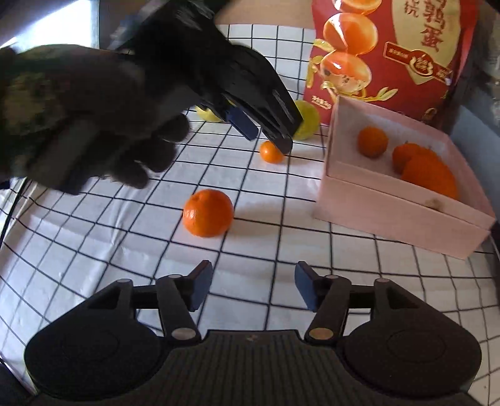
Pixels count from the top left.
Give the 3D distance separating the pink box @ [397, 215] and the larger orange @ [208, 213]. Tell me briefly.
approx 165 mm
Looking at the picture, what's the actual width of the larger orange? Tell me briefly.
Maybe 43 mm.
